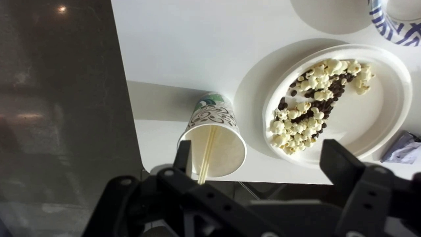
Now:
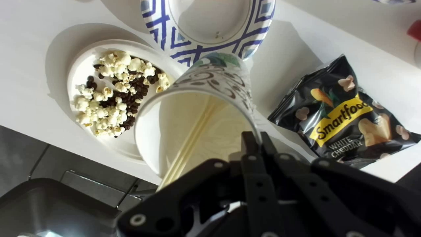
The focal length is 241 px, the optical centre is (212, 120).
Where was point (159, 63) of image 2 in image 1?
[367, 57]
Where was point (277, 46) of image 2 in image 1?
out of view
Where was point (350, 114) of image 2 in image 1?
out of view
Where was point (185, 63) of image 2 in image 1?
[413, 43]
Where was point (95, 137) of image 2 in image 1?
[289, 156]
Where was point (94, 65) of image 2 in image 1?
[291, 84]
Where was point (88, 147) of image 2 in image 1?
[269, 170]
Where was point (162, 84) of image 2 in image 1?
[367, 77]
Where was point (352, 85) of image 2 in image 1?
out of view
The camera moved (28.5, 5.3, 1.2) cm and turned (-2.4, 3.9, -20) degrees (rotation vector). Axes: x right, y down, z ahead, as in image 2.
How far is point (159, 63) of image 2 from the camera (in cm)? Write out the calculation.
Same point in image 1: (367, 57)
Lens distortion: small
With the camera's turn undone = (367, 57) rotated by (2.4, -3.9, 20) degrees = (359, 102)
Shift in x = 359 - 159 = 200 px
Pixels from centre = 359 - 212 = 147 px
Depth = (focal length * move right - pixels from centre * move ahead) / shift = (241 * 28.5 - 147 * 1.2) / 200 = (6868.5 - 176.4) / 200 = 6692.1 / 200 = 33.5 cm
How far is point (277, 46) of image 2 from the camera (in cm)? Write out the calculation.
Same point in image 1: out of view, so can't triangulate
Estimated depth ≈ 30.6 cm
